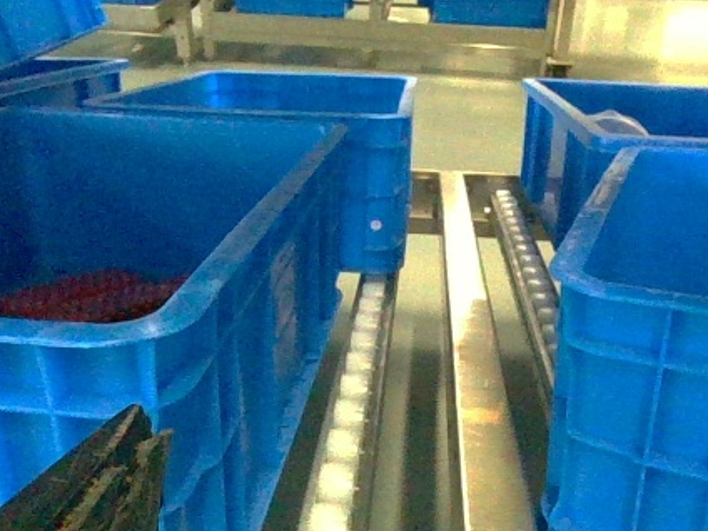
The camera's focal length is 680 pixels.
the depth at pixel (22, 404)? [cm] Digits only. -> 22.0
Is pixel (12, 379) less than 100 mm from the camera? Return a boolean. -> False
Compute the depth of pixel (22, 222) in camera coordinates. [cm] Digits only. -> 65.1
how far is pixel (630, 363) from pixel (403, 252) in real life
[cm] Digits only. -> 44.1
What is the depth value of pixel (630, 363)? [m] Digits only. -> 0.276
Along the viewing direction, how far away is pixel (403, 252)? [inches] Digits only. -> 27.9
